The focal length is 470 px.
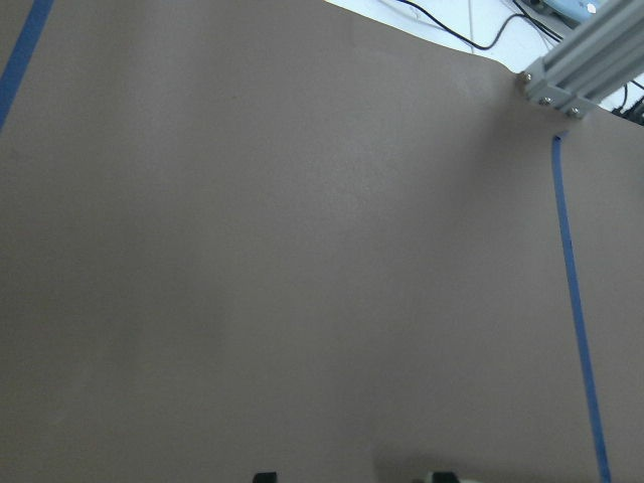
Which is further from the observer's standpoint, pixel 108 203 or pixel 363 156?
pixel 363 156

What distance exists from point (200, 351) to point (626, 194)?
0.403 m

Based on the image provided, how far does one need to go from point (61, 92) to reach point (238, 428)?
0.211 metres

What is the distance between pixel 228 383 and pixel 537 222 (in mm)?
269

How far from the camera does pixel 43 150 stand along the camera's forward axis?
0.251m

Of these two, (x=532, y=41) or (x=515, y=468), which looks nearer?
(x=515, y=468)

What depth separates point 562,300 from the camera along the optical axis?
0.351m

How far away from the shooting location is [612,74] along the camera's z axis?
388 millimetres

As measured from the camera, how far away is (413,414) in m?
0.274

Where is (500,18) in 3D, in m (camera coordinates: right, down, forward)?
(0.243, -0.309, 0.638)

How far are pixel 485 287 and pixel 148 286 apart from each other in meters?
0.221

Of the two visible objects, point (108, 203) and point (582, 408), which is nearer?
point (108, 203)

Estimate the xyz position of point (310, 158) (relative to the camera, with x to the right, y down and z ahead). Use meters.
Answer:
(-0.008, -0.057, 0.313)

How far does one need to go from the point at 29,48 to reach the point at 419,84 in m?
0.270

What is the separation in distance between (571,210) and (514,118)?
9.3 cm

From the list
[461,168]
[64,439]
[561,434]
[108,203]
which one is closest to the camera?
[64,439]

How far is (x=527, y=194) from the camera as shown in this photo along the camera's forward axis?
1.242 feet

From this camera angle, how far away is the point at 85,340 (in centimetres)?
22.7

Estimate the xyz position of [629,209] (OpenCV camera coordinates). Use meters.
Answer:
(0.278, -0.031, 0.422)

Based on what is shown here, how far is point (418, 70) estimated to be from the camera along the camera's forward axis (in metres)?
0.382

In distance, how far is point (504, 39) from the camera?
62.5 cm

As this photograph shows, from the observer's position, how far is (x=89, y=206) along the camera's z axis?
9.81 inches

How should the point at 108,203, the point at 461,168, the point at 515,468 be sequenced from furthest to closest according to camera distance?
1. the point at 461,168
2. the point at 515,468
3. the point at 108,203
